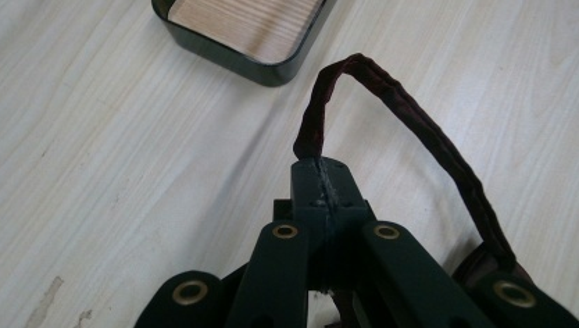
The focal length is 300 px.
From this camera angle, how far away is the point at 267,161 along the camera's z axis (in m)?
0.194

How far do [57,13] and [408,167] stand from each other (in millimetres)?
266

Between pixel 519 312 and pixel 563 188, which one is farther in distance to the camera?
pixel 563 188

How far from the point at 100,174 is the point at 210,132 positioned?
7.4 cm

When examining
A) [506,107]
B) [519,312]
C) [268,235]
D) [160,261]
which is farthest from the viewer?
[506,107]

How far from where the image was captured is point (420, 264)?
61 millimetres

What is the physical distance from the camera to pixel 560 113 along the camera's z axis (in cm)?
20.4

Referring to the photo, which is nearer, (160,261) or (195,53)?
(160,261)

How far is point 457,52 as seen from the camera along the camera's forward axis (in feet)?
0.694

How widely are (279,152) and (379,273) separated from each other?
13.7 centimetres

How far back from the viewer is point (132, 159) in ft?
0.633

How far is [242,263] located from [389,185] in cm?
10.4

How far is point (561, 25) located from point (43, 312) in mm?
390

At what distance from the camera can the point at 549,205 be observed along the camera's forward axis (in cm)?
19.1

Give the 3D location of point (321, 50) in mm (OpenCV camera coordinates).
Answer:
(22, -79, 210)

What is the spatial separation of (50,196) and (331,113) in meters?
0.186

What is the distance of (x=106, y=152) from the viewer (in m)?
0.194

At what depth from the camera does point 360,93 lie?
0.670ft

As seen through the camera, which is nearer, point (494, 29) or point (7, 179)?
point (7, 179)

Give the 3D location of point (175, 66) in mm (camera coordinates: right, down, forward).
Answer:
(-78, -67, 206)

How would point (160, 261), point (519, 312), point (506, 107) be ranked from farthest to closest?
point (506, 107) → point (160, 261) → point (519, 312)

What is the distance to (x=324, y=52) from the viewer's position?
21.0cm

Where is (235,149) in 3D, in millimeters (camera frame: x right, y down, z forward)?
(-35, -9, 195)
